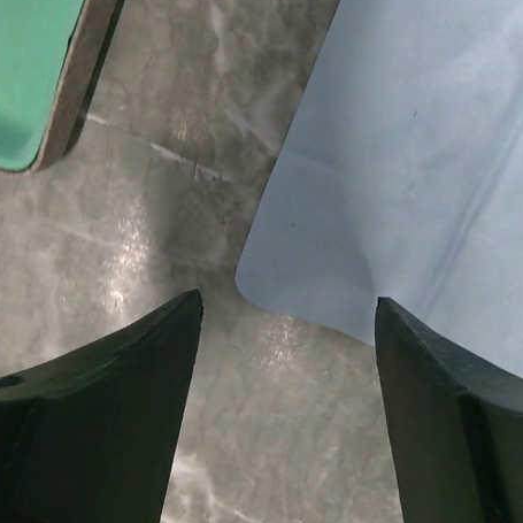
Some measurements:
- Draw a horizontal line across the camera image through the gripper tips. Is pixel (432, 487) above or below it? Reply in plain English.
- Pixel (432, 487) appears below the gripper tips in the camera image.
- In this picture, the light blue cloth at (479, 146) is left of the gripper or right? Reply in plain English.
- From what I can see, right.
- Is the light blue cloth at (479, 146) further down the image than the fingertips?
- No.
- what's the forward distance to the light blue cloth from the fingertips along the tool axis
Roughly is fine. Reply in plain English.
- About 4 centimetres, forward only.
